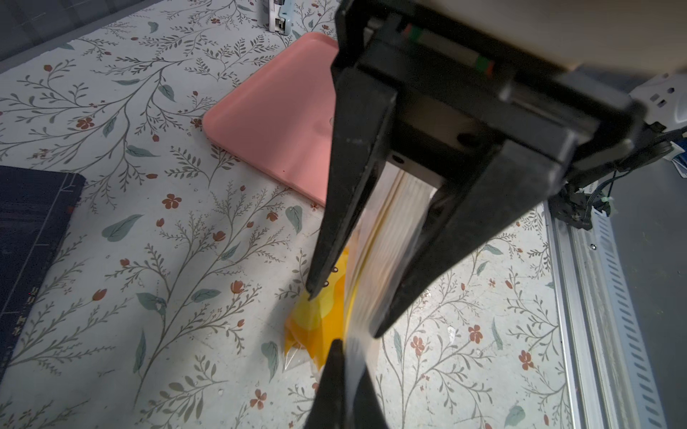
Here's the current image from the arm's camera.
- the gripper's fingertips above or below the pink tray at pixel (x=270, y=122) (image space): below
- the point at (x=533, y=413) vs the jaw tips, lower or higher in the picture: lower
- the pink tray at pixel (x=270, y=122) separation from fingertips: 0.300 metres
